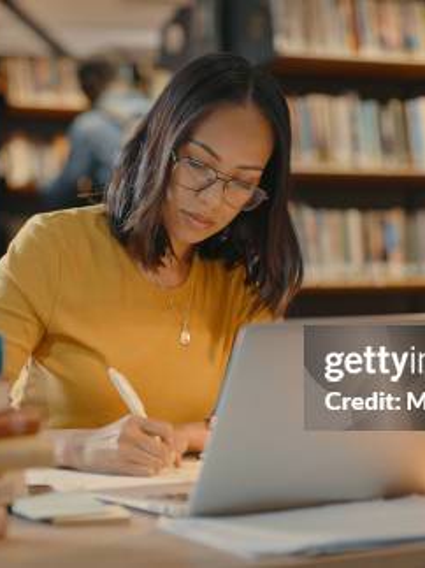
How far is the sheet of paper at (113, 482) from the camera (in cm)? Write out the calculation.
Edge pixels: (25, 482), (198, 472)
Real size: about 21.6 cm
Apparent size = sqrt((198 - 25)^2 + (482 - 472)^2) = 173 px
Focal length: about 1220 px
Depth = focal length * real size / apparent size = 1220 * 21.6 / 173 = 152.3 cm
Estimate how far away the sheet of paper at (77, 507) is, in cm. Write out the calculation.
Edge pixels: (10, 510), (129, 511)
Real size: about 12.5 cm
Apparent size = sqrt((129 - 10)^2 + (511 - 510)^2) = 119 px
Depth = focal length * real size / apparent size = 1220 * 12.5 / 119 = 128.2 cm
